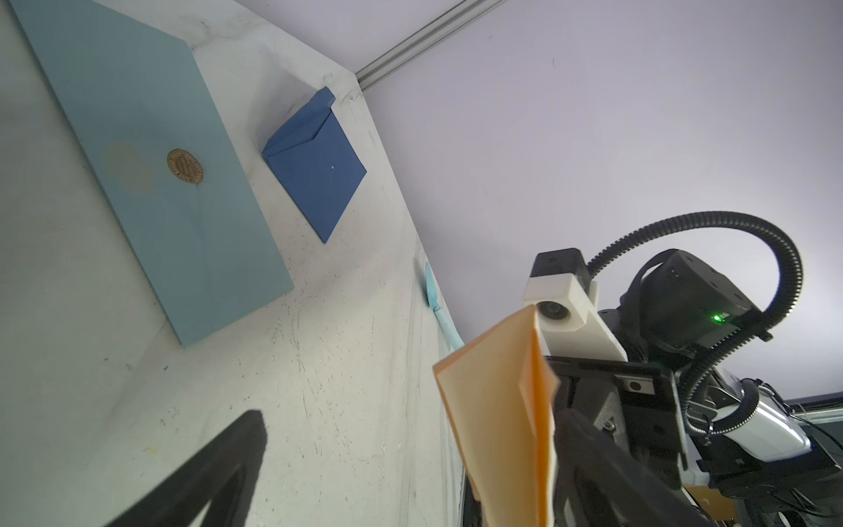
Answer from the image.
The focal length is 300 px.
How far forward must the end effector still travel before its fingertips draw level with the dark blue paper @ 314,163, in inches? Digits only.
13.2

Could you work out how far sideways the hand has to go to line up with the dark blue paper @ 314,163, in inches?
left 5.1

